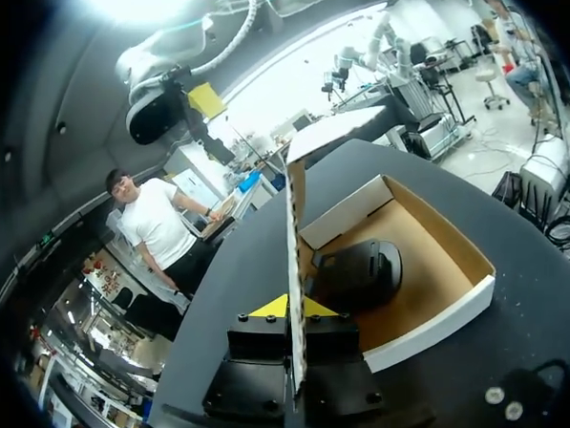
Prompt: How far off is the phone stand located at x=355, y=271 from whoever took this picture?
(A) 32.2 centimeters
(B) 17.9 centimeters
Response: (B)

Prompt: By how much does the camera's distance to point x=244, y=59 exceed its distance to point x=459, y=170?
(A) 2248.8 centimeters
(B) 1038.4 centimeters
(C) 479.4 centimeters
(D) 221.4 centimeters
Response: (D)

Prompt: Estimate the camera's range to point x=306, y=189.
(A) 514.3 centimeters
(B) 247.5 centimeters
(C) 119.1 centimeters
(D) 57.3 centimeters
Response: (D)

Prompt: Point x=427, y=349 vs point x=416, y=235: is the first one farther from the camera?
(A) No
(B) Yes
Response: (A)

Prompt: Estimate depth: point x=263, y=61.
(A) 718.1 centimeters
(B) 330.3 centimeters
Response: (B)

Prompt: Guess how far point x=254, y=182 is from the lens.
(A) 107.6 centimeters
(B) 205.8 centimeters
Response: (B)

